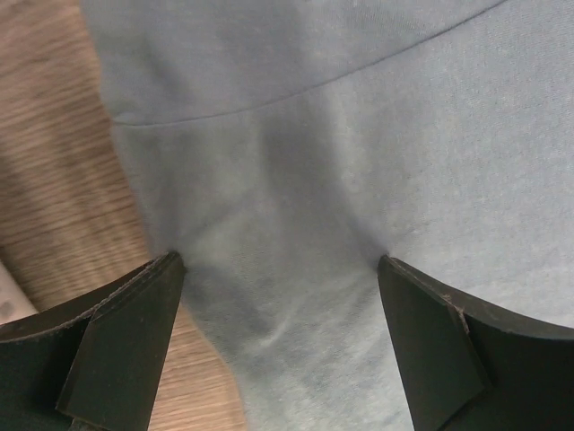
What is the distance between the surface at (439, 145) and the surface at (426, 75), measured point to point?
Approximately 27 millimetres.
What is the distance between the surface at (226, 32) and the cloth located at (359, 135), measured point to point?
Approximately 62 millimetres.
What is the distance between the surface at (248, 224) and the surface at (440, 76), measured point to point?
Approximately 94 millimetres.
